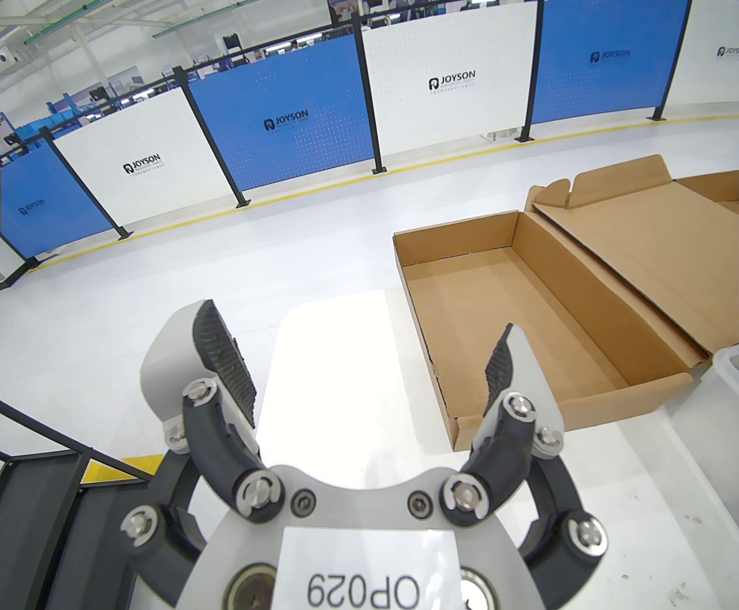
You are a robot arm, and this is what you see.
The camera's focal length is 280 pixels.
Relative to the camera, the spot at (206, 176) sits at a depth of 2.4m.
Relative to the camera, the spot at (364, 179) sits at a depth of 2.4m.
Relative to the camera, the spot at (611, 332) sits at a depth of 0.3m.
Relative to the camera, the spot at (66, 354) sits at a depth of 1.6m.
